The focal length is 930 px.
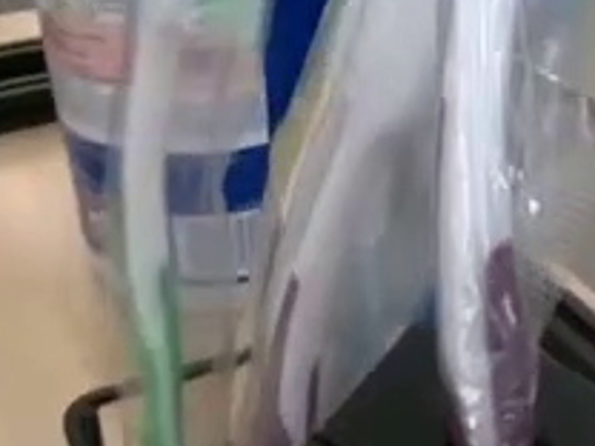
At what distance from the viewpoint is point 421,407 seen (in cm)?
8.1

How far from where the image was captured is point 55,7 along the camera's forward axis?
1.006 feet

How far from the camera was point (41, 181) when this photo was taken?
0.446m

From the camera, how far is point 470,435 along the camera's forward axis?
0.267ft

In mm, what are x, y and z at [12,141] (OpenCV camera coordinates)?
(-142, -41, 481)

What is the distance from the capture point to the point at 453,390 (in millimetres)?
83

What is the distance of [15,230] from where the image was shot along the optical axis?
1.345 ft

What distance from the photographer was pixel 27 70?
1.749 ft

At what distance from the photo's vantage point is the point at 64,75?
32.3 cm

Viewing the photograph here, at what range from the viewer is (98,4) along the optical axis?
0.963 ft
